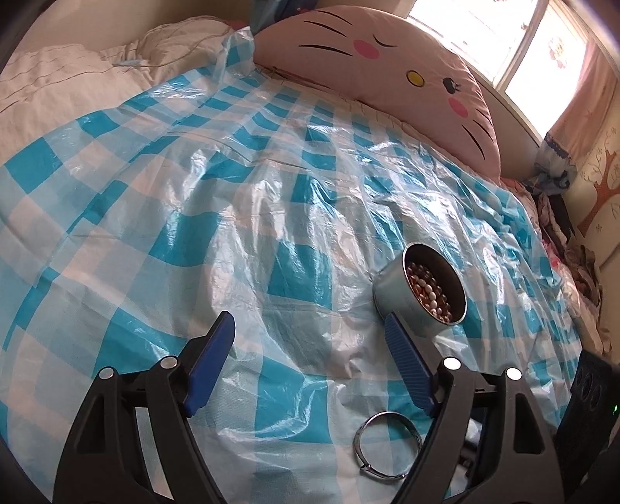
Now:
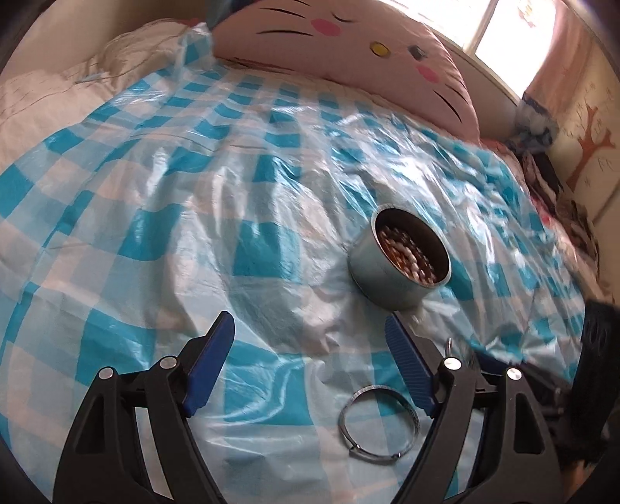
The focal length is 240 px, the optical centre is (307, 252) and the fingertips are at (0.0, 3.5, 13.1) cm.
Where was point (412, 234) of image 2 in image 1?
[434, 271]
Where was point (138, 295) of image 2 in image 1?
[168, 299]
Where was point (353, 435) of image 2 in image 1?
[365, 455]
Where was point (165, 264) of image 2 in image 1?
[202, 274]
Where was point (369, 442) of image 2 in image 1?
[378, 462]
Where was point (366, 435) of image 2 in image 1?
[376, 456]
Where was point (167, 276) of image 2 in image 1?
[203, 286]
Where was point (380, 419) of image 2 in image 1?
[389, 442]
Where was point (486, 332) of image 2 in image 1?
[489, 369]
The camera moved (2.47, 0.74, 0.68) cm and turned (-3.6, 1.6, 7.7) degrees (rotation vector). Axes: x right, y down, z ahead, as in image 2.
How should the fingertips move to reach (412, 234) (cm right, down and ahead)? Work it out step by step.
Match in image 1: (434, 271)
Lens distortion: too large to triangulate
Depth by eye ~ 25.4 cm
Right of the camera ~ 12.0 cm
Down from the camera ~ -2.1 cm
From the fingertips = (right, down, depth) - fingertips = (12.0, -2.1, 25.4) - (0.0, 3.5, 13.1) = (12.0, -5.6, 12.3) cm
Between the fingers? no
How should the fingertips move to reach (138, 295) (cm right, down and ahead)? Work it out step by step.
Match in image 1: (168, 299)
Lens distortion: too large to triangulate
Depth by eye ~ 14.1 cm
Right of the camera ~ -12.4 cm
Down from the camera ~ 3.1 cm
From the fingertips = (right, down, depth) - fingertips = (-12.4, 3.1, 14.1) - (0.0, 3.5, 13.1) = (-12.4, -0.4, 1.0) cm
Between the fingers? no
